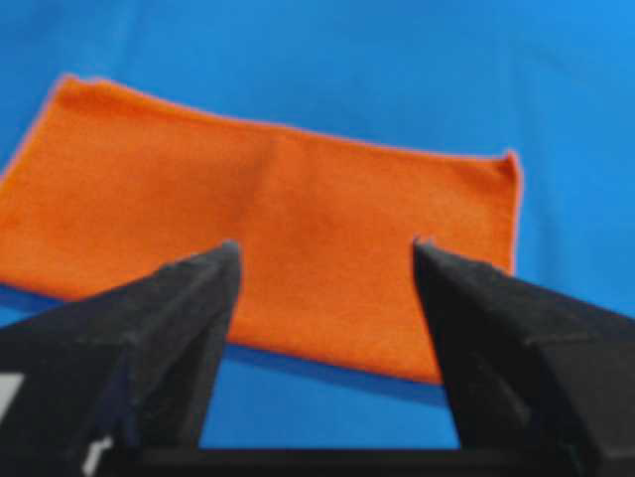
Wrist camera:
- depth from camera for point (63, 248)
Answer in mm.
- It's roughly 352 mm from the lens.
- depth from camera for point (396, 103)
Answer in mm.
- It's roughly 422 mm from the lens.
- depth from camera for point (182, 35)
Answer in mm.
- It's roughly 449 mm from the lens.
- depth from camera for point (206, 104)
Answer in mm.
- It's roughly 415 mm from the lens.
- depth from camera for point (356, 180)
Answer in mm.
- It's roughly 380 mm from the lens.
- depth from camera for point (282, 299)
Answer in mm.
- It's roughly 333 mm from the lens.
